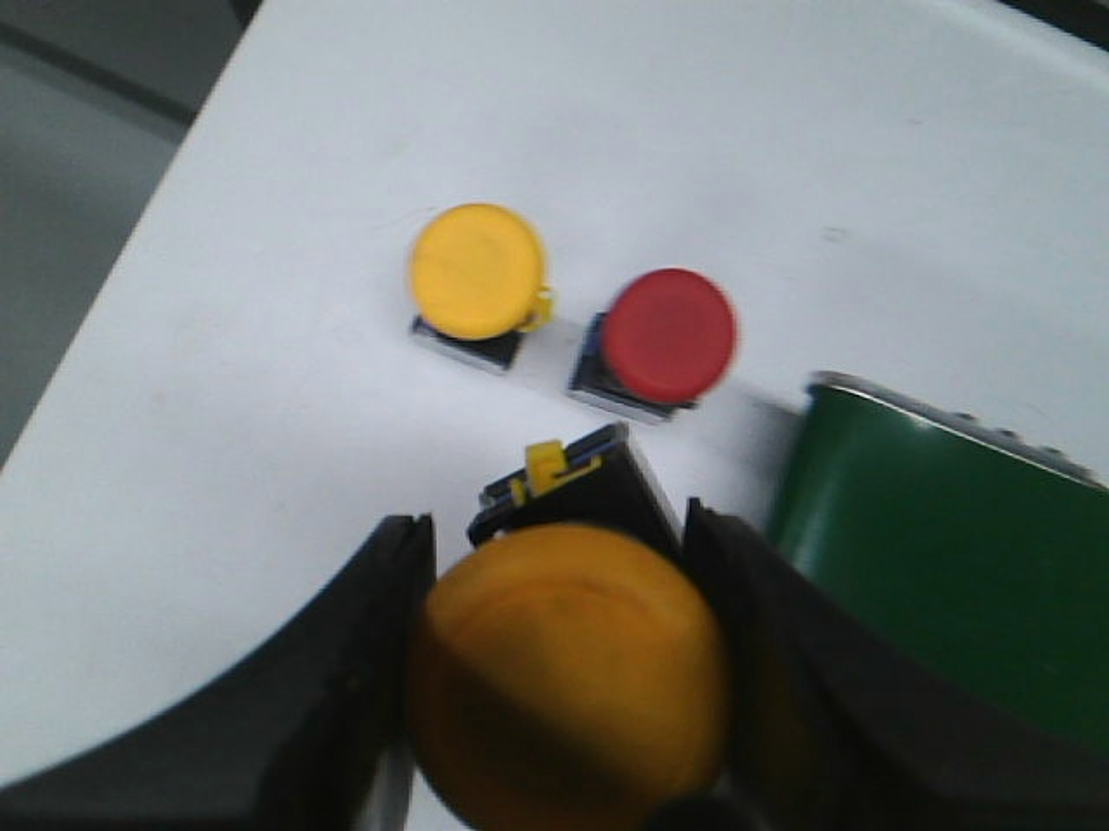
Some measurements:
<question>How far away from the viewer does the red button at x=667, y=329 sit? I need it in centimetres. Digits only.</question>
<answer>23.4</answer>
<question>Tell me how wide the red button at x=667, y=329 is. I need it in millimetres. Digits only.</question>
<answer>38</answer>
